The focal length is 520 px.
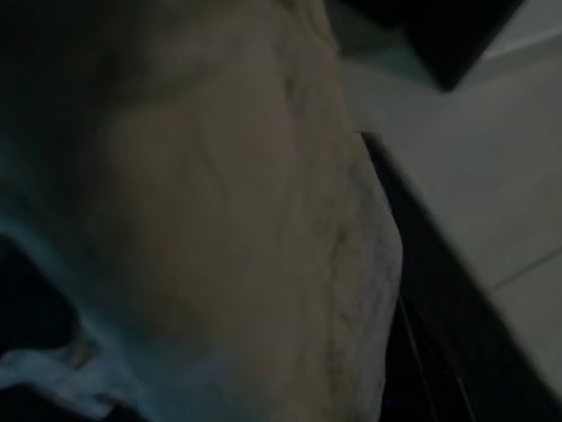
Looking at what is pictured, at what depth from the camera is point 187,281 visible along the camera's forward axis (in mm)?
61

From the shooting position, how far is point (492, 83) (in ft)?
2.765

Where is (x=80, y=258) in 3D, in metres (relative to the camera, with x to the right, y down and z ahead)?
(-0.022, 0.005, 0.056)

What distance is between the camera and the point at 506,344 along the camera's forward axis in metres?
0.625

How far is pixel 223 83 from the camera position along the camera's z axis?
0.218ft

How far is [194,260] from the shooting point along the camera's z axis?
61 millimetres

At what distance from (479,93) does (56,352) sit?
2.336 ft

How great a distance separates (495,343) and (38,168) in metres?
0.656

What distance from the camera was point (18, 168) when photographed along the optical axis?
5.0cm

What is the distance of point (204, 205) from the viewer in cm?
6.3

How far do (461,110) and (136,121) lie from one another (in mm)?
831

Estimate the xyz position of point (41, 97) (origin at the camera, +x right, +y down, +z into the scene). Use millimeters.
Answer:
(-23, -11, 49)

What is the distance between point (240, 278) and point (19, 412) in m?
0.492

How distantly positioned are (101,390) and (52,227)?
1.541ft

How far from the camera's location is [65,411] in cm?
46.9

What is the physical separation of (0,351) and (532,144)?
30.72 inches

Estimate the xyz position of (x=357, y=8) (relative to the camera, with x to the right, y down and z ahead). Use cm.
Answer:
(12.2, -32.5, 82.3)

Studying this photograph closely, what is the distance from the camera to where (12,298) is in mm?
471
